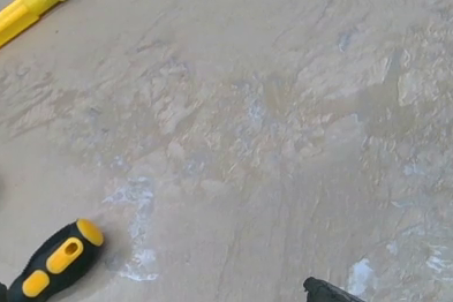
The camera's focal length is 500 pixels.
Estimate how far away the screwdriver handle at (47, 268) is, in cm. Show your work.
Real span ≈ 2.4 cm
Endpoints: (35, 253), (63, 289)
Span in pixels = √((63 − 35)² + (289 − 253)²) = 46 px
Depth = focal length × real span ÷ span in pixels = 500 × 2.4 ÷ 46 = 26.1 cm
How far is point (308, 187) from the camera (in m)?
0.23
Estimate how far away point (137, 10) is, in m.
0.32
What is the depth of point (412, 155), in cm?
21.6
